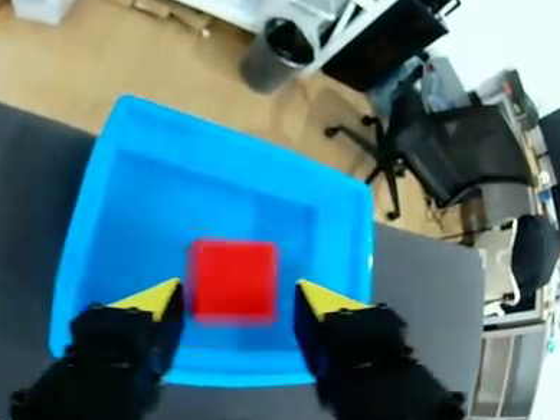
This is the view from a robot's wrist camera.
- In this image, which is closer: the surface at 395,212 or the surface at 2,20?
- The surface at 2,20
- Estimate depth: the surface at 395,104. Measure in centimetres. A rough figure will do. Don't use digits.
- One hundred twenty centimetres
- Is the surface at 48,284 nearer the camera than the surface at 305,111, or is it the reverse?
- The surface at 48,284
